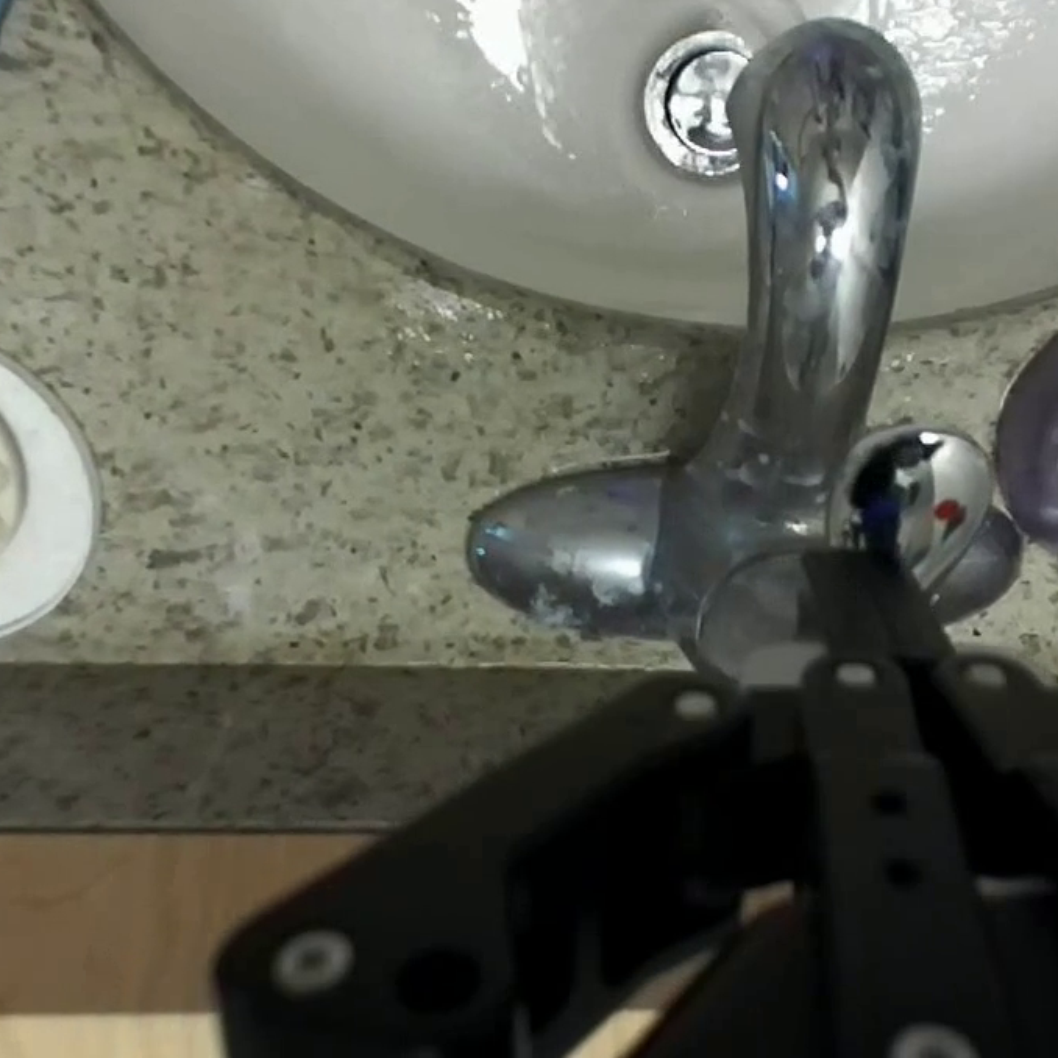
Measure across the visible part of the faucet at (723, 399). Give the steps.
Real size ≈ 16.5 cm
Opposite edges: (582, 632), (915, 84)
Apparent size = √((915 − 582)² + (632 − 84)²) = 641 px
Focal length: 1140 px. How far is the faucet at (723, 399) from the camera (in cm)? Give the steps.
Distance from the camera = focal length × real size / apparent size = 1140 × 16.5 / 641 = 29.3 cm
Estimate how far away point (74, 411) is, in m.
0.307
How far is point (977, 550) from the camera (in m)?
0.321
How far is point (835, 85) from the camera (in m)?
0.234
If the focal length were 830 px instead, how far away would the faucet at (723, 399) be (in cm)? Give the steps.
Distance from the camera = focal length × real size / apparent size = 830 × 16.5 / 641 = 21.4 cm
